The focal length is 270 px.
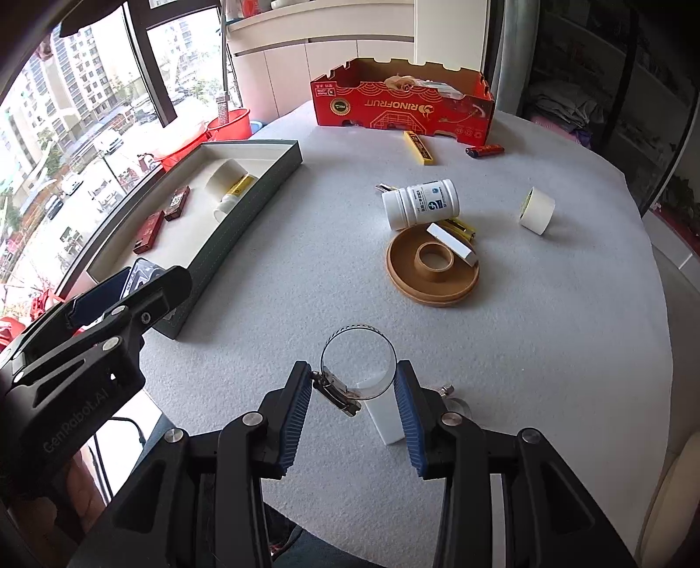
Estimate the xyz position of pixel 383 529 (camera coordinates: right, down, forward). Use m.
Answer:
(0.021, 0.161, 0.135)

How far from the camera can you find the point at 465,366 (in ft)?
0.632

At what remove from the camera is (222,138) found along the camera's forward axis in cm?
122.8

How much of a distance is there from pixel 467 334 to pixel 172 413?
264mm

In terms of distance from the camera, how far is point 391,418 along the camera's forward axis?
0.555ft

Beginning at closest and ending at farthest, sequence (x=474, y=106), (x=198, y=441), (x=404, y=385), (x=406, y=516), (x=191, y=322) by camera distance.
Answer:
1. (x=198, y=441)
2. (x=404, y=385)
3. (x=406, y=516)
4. (x=191, y=322)
5. (x=474, y=106)

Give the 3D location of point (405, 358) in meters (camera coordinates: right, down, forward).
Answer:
(0.040, 0.046, 0.200)

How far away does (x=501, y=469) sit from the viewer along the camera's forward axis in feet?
0.197

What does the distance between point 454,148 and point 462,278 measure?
25.6 centimetres

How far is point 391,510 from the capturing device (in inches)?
5.63

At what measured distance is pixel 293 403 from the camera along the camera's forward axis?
0.280 ft

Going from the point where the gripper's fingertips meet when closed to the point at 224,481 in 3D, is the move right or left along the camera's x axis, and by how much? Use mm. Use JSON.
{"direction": "left", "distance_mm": 32}

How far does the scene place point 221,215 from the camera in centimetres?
25.8

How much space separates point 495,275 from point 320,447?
8.37 inches

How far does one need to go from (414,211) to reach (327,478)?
23.1 cm

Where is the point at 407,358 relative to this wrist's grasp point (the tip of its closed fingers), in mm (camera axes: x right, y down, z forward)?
(41, 9, 71)

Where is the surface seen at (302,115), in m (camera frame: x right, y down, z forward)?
(-0.102, -0.366, 0.441)

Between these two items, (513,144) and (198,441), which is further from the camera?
(513,144)

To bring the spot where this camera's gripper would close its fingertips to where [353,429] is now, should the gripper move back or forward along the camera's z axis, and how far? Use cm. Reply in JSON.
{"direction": "forward", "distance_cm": 4.7}

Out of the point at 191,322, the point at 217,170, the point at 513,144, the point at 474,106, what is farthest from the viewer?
the point at 513,144

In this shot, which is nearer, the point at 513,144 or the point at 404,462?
the point at 404,462

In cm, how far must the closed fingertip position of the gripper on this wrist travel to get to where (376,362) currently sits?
1.4

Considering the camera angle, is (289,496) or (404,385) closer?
(404,385)

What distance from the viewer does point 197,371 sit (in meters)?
0.203

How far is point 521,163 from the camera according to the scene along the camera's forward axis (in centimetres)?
32.9

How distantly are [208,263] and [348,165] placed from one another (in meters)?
0.218

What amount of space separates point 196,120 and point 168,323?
134.1cm
